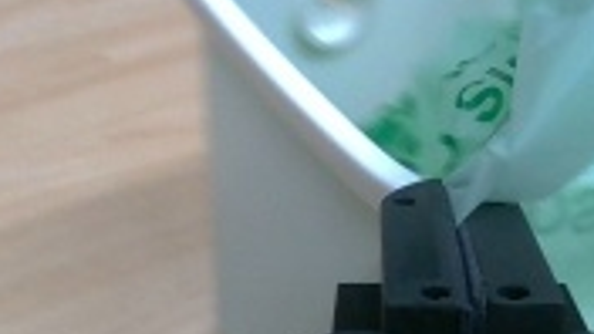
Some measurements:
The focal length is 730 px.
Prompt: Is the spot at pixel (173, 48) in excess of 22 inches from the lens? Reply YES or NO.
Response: NO.

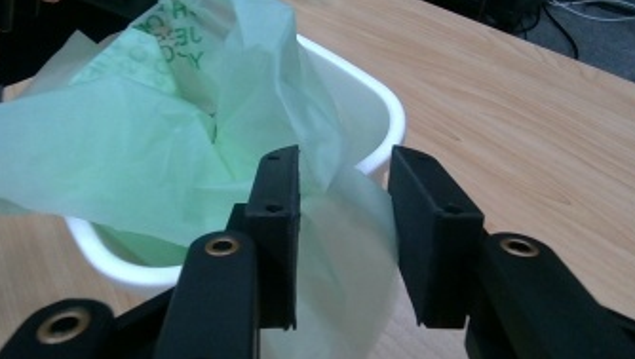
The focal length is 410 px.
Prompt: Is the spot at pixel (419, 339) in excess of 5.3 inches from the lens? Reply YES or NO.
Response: YES.

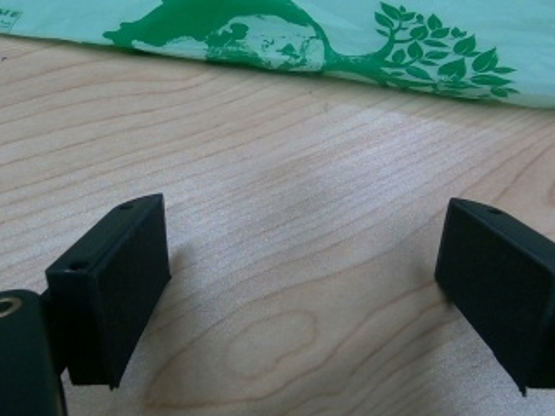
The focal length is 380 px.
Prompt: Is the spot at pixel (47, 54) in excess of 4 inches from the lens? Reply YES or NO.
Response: YES.

